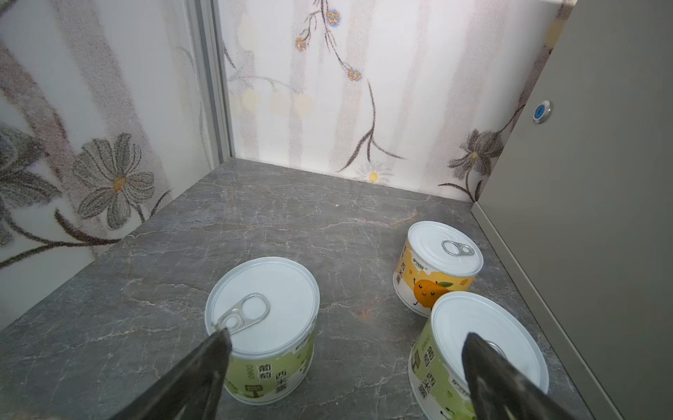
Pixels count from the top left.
how far do the fingers have to go forward to get to the yellow can near <440, 264>
A) 6.5 centimeters B) 11.0 centimeters
Answer:
B)
Estimate the left/right move needed to align the gripper with the yellow can near <440, 264>.
A) left by 9.1 centimeters B) right by 9.1 centimeters
Answer:
B)
Still short of the green can near <463, 312> after the jaws advance 10 centimeters straight ahead?
A) Yes B) No
Answer:
B)
Should the hand be moved left or right to match up with the green can near <463, 312>?
A) left B) right
Answer:
B)
